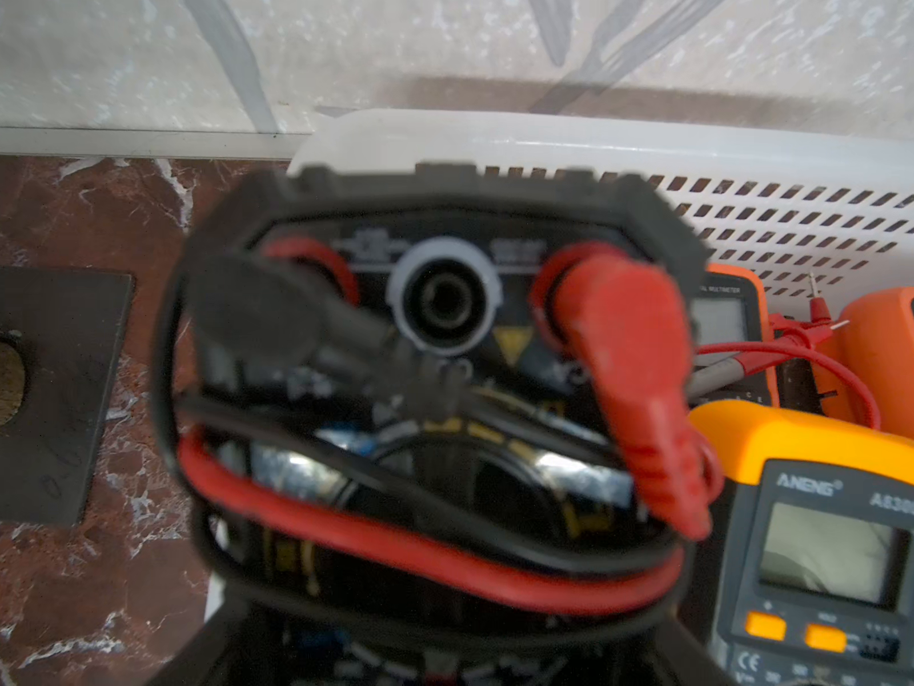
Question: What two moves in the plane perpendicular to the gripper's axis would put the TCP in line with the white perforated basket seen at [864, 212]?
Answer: 19.8 cm right, 5.7 cm up

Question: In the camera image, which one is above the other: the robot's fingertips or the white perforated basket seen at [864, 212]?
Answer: the white perforated basket seen at [864, 212]

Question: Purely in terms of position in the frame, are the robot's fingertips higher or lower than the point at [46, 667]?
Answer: higher

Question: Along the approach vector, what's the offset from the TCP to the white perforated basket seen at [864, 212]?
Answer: 12.3 cm

